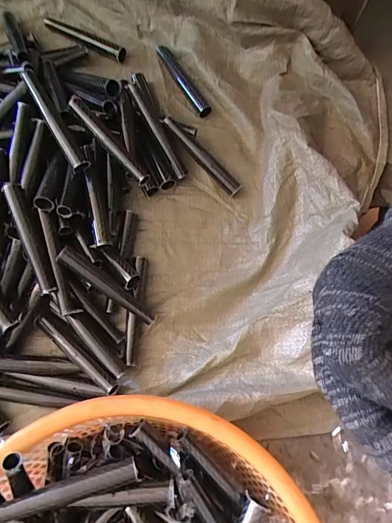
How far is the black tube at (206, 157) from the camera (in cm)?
55.5
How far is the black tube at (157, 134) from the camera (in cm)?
54.7
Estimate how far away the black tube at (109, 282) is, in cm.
48.5
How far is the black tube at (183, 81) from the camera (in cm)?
60.9
